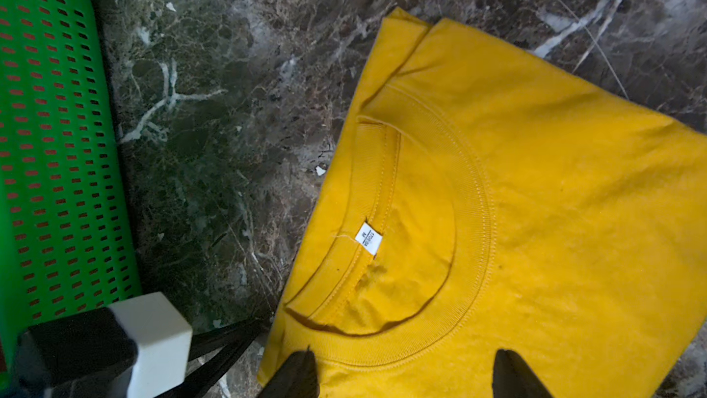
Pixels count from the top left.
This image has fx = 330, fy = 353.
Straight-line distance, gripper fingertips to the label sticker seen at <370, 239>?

5 inches

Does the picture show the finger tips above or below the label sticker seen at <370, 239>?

below

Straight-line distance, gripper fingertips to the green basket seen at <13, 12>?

11 inches

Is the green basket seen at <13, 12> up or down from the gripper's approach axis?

up

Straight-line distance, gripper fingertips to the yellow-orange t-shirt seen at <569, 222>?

5 inches

